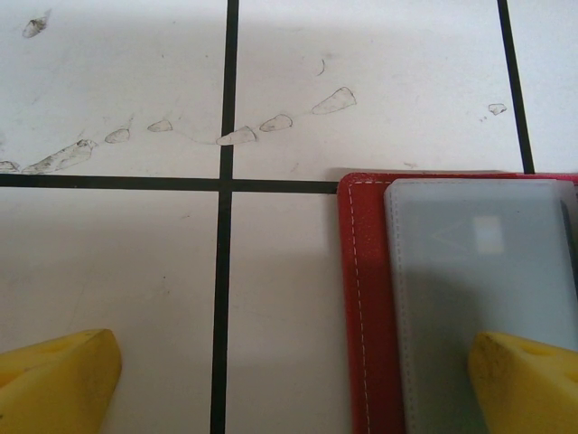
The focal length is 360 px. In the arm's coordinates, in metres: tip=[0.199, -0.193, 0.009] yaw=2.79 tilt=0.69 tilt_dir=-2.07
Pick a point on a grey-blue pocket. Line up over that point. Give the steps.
Grey-blue pocket: pixel (470, 262)
Where the gripper would land: (289, 346)
Offset right in the picture ≈ 0.050 m
Offset up in the picture ≈ 0.023 m
Picture right, in the arm's axes = (cos(yaw), sin(yaw)) = (cos(2.79), sin(2.79)) = (-0.939, 0.344)
Picture up, in the arm's axes = (-sin(yaw), cos(yaw)) = (-0.344, -0.939)
Move = offset right × picture right + offset up × picture up = 0.050 × (-0.939, 0.344) + 0.023 × (-0.344, -0.939) = (-0.055, -0.004) m
New position = tip + move = (0.199, -0.193) + (-0.055, -0.004) = (0.144, -0.197) m
Distance to move = √((-0.055)² + (-0.004)²) = 0.055 m
Already lined up (within 0.02 m)? 0.055 ≥ 0.02, so no
